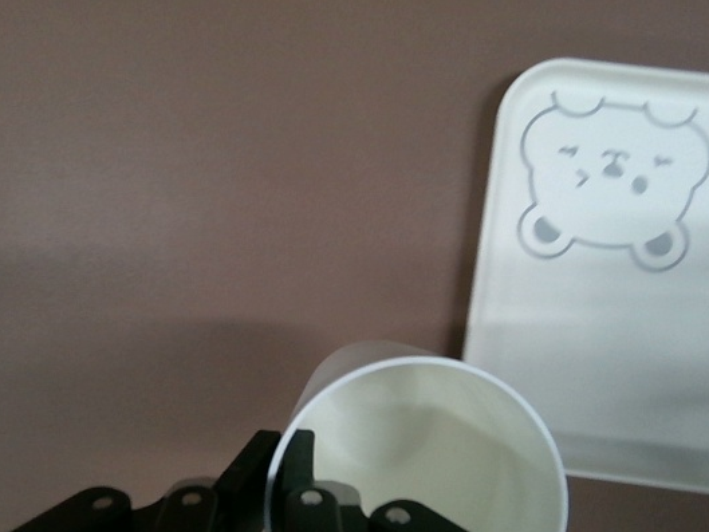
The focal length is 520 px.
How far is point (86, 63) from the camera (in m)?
0.292
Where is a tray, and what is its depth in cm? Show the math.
Position in the image: (602, 308)
Opposite edges: (599, 62), (599, 477)
Span in the image = 477 - 62 = 415 px
Physical span: about 22.5 cm
Depth = focal length * physical span / span in the image = 520 * 22.5 / 415 = 28.2 cm
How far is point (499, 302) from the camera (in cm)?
28.9
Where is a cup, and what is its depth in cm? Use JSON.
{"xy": [410, 424], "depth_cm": 21.3}
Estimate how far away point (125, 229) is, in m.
0.297
